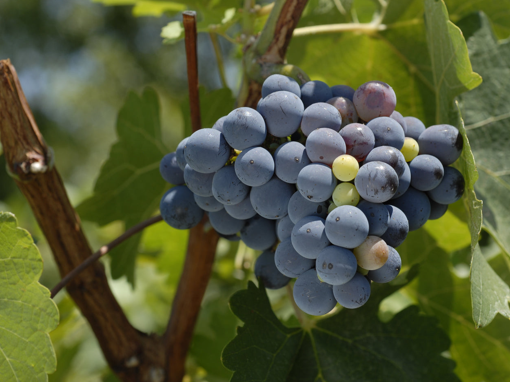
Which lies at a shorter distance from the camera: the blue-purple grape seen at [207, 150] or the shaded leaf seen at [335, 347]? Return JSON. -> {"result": "blue-purple grape"}
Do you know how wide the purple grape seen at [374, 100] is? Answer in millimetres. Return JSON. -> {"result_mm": 13}
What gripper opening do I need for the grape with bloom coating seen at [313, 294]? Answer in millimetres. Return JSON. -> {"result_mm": 13}
